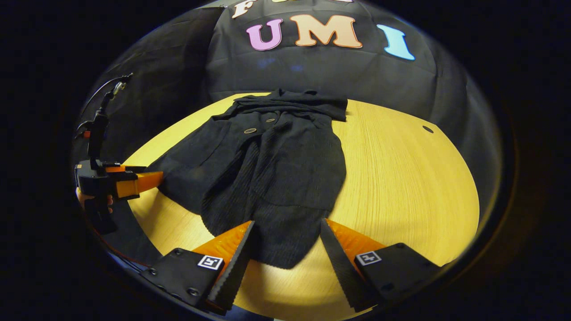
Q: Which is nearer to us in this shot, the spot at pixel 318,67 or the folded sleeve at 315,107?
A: The folded sleeve at 315,107 is nearer.
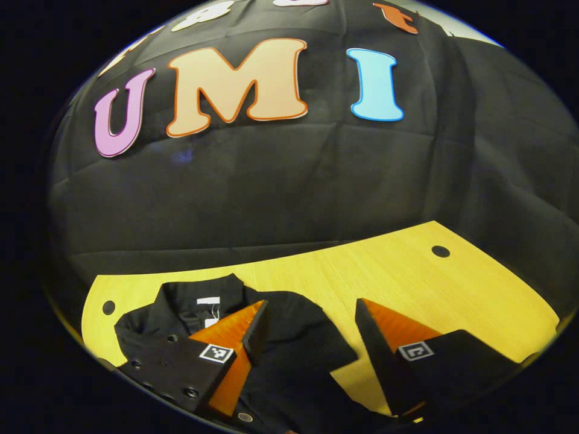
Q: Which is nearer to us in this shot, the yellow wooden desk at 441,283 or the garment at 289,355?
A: The garment is nearer.
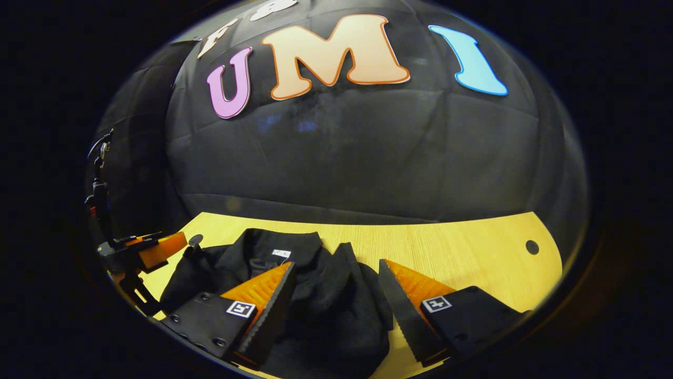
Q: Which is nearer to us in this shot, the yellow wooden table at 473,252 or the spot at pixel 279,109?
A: The yellow wooden table at 473,252 is nearer.
